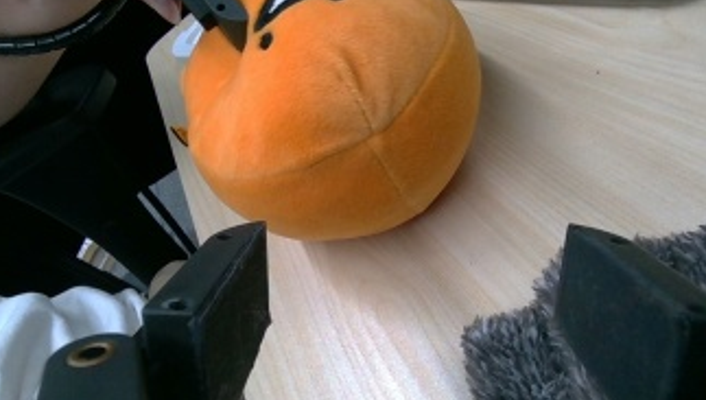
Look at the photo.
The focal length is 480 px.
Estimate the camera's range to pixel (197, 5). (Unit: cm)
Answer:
18.5 cm.
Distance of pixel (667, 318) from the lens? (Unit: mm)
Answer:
62 mm.
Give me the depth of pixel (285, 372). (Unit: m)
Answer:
0.194 m.
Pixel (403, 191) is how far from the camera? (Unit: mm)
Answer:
172 mm.
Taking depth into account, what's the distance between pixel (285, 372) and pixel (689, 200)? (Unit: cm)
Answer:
16.1 cm.
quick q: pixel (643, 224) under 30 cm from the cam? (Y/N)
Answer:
Y.
